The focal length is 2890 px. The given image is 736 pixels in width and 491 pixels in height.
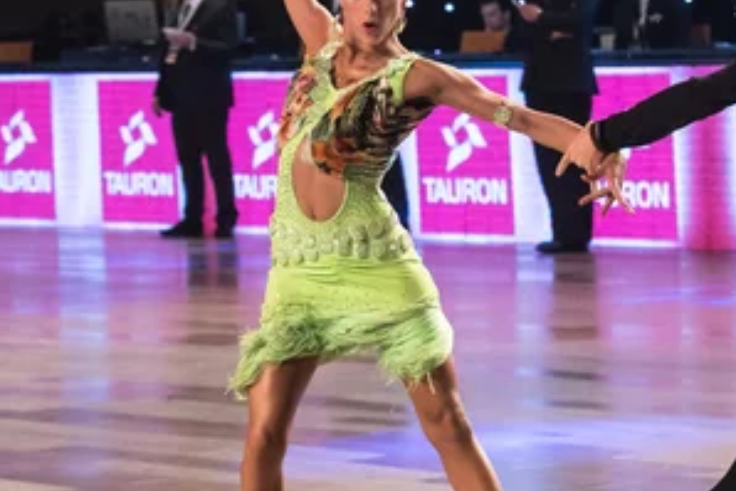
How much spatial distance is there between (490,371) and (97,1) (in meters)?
15.7

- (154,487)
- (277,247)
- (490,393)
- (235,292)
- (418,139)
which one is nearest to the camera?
(277,247)

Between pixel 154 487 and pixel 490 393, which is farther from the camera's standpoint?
pixel 490 393

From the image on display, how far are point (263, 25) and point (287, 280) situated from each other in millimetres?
18531

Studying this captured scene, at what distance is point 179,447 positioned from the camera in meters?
9.67

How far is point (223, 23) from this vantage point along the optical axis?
1861 cm

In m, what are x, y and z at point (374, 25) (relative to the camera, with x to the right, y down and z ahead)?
(0.01, -0.47, 6.23)

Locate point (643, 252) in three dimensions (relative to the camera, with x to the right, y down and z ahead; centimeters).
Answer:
(159, 4, 1666)

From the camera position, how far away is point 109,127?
2045 cm

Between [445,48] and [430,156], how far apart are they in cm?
591

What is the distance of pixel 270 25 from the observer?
24.7 m

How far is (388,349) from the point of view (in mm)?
6296

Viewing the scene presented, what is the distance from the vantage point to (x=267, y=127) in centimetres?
1892

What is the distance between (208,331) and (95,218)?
299 inches

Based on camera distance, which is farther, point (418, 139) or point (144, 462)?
point (418, 139)

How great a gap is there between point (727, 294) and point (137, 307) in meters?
2.95

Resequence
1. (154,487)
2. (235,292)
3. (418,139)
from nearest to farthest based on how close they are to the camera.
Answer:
(154,487)
(235,292)
(418,139)

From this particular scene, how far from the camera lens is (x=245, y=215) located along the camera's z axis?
63.7 feet

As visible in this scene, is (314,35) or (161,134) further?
(161,134)

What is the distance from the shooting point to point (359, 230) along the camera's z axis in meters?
6.28

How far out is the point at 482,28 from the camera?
23.3 metres

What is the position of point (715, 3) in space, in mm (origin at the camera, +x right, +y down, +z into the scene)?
(2662, -1859, 22091)

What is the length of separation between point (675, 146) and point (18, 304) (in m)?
4.13
